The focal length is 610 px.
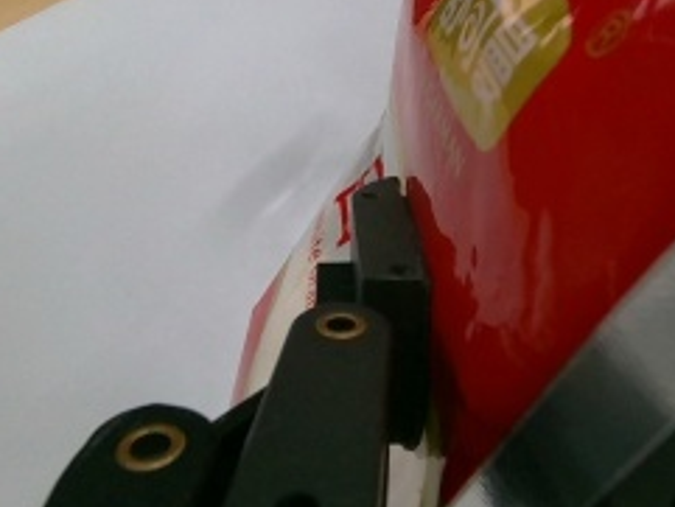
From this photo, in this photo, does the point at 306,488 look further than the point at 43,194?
No

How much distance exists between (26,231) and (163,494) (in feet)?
0.91

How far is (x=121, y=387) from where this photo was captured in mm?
275

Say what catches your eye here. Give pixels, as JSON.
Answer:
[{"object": "red foil", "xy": [648, 96]}]

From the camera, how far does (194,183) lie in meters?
0.34

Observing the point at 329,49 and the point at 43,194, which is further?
the point at 329,49

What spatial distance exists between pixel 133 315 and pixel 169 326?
0.059 ft

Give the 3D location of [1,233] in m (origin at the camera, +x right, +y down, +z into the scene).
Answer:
(-0.162, -0.010, 0.293)

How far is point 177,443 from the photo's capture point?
63mm

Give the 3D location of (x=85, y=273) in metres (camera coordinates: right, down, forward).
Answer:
(-0.122, 0.009, 0.296)

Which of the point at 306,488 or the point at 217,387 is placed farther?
the point at 217,387

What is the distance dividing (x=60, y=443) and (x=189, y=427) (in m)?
0.22

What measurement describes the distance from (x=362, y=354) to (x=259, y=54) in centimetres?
37.8

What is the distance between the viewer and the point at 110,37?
38.0 centimetres

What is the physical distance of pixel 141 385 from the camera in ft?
0.91

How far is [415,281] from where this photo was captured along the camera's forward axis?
86 millimetres

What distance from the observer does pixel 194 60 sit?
392 mm

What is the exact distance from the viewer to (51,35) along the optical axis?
368mm
